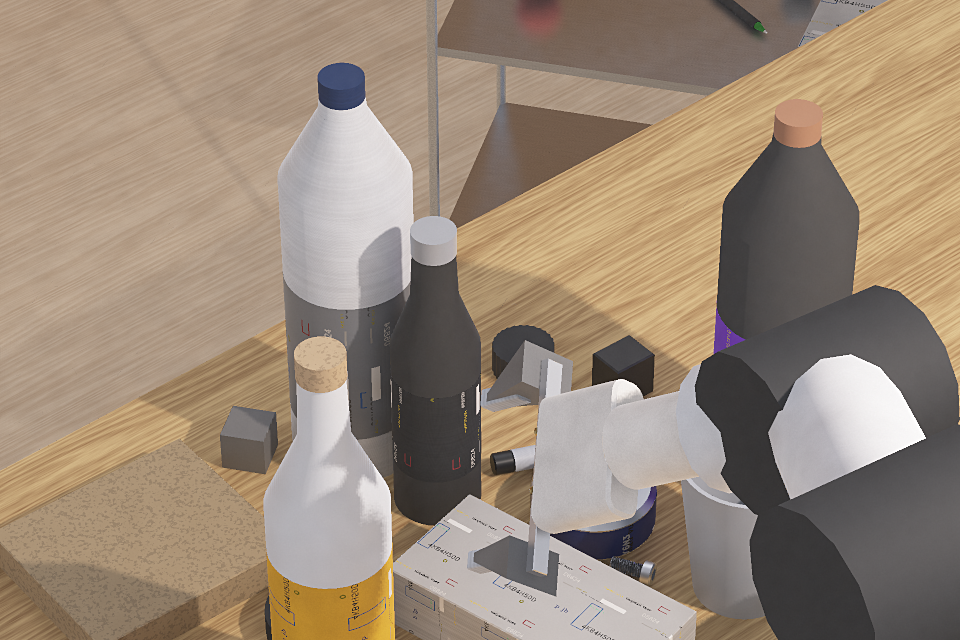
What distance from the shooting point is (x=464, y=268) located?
2261mm

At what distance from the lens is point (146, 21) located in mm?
4127

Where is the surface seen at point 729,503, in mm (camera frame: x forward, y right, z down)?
(1898, 157, 116)

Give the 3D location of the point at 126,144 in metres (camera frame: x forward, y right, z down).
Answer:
(3.909, -0.458, -0.228)

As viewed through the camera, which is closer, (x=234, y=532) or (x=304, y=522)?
(x=304, y=522)

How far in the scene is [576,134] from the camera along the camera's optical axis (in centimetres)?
344.9

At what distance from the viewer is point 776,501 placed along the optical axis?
1.50 meters

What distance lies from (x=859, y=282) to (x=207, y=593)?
1.901 feet

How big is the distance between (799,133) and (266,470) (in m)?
0.46

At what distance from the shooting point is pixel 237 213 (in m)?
3.79

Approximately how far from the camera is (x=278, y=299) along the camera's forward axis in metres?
3.66

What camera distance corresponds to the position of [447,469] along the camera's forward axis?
201.4 cm

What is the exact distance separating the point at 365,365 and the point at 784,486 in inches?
22.73

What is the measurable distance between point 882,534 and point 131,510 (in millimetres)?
853

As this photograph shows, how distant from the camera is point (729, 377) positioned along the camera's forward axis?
4.901ft

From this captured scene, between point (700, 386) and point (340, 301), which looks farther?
point (340, 301)
